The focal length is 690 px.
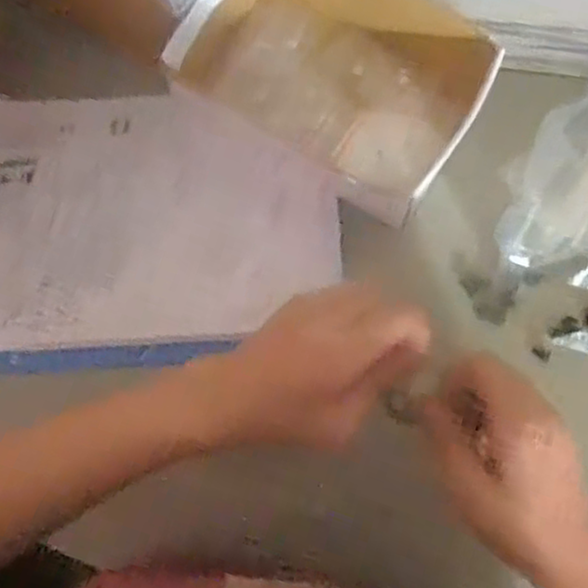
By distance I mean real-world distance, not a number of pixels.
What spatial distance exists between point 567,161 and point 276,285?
237mm

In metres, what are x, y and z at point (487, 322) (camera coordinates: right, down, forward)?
(0.150, 0.021, 0.537)

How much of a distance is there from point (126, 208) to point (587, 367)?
379mm

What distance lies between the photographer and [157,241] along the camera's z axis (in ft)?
1.826

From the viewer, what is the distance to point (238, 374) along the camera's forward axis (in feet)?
1.393

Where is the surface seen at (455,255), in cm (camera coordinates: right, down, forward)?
(12.8, -3.1, 54.4)

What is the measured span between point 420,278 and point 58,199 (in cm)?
30.0

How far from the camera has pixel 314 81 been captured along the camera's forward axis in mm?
584

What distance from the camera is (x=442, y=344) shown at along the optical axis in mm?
539

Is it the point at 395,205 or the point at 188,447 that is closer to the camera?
the point at 188,447

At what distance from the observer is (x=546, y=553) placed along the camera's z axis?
364mm

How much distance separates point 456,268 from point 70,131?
1.116ft

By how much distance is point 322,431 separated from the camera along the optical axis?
1.353 ft

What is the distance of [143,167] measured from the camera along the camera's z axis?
1.863ft

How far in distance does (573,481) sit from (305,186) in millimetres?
295

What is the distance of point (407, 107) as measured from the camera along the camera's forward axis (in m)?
0.569

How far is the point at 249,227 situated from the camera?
0.557 m

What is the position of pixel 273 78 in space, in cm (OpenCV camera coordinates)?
(-1.8, -18.7, 58.5)

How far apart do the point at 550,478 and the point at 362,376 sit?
0.113m

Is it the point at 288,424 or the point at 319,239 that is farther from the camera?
the point at 319,239

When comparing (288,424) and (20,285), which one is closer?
(288,424)
